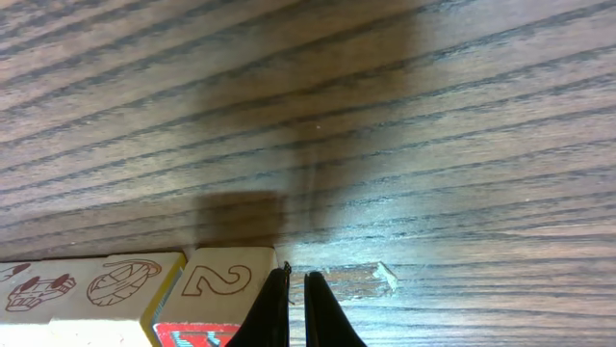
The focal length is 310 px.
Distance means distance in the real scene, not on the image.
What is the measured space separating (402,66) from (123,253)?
4.59 inches

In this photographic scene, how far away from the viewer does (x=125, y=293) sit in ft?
0.323

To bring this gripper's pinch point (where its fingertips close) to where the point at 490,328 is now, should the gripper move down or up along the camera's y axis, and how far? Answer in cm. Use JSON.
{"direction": "down", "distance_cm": 2.5}

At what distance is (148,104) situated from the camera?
3.45 inches

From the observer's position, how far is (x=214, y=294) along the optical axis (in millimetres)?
93

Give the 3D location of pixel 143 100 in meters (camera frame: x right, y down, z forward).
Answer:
(-0.045, -0.020, 0.087)

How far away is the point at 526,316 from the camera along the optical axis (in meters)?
0.113

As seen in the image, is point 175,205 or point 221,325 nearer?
point 221,325

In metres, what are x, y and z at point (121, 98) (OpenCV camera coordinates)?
(-0.052, -0.021, 0.087)

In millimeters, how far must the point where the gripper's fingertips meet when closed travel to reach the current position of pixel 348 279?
24

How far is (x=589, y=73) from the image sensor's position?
7.3 cm

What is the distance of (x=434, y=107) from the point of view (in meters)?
0.080

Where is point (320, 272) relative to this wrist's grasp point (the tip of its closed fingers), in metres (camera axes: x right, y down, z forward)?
(0.006, 0.001, 0.017)

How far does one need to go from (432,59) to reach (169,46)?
66mm

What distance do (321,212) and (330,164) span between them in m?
0.017

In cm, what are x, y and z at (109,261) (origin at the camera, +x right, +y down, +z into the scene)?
(-7.2, 3.3, 11.4)

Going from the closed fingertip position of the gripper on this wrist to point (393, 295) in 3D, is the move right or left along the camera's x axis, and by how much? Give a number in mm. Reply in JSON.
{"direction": "right", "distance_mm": 33}

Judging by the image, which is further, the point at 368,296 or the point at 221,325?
the point at 368,296

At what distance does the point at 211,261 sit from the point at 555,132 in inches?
4.24

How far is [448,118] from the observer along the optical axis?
0.267ft

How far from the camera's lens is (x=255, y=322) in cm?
6.5

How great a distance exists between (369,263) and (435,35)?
0.073 meters

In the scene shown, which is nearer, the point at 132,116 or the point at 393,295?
the point at 132,116

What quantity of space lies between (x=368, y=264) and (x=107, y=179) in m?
0.092

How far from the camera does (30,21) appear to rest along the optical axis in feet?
0.262
